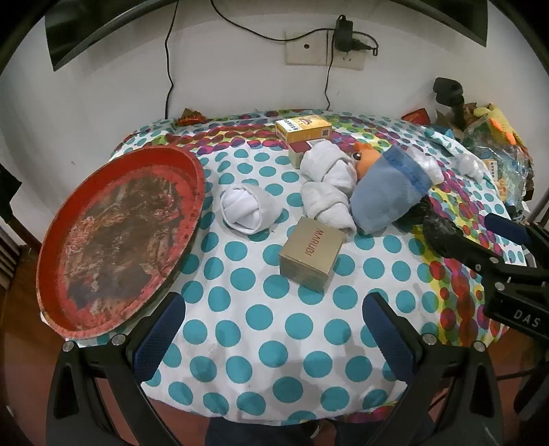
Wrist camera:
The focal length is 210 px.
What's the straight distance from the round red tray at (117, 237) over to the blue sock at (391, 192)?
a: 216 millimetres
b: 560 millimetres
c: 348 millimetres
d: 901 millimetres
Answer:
c
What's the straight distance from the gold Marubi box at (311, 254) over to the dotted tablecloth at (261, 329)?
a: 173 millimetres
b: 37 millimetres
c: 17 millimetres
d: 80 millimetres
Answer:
d
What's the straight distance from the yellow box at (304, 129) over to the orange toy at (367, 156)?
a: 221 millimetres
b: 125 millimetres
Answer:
b
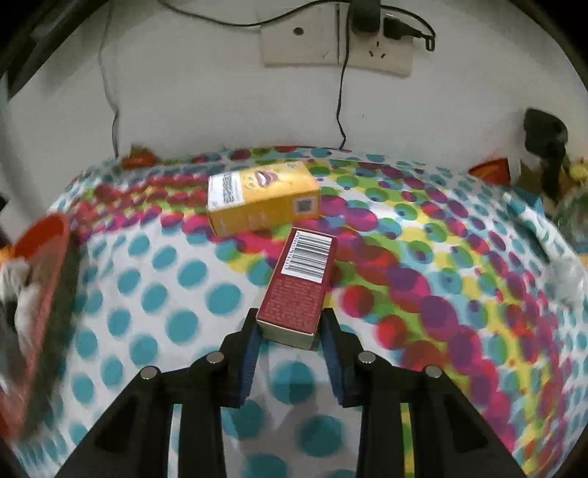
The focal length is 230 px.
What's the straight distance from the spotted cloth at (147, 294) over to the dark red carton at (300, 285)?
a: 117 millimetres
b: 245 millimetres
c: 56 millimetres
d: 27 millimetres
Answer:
a
